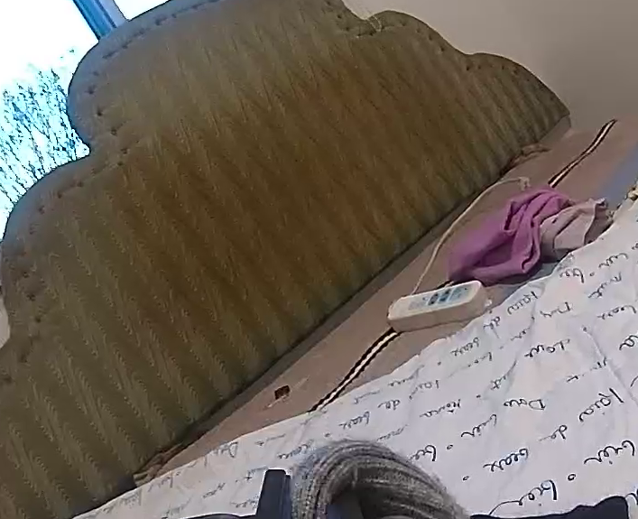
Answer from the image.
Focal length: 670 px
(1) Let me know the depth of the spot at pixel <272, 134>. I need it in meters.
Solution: 1.45m.
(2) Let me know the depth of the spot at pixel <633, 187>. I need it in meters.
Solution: 1.07m.
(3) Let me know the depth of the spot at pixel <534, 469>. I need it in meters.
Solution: 0.43m.
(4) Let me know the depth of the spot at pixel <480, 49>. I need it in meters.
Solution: 1.97m.
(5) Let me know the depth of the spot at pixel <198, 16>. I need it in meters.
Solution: 1.44m.
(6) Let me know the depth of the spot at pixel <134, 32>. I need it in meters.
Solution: 1.35m.
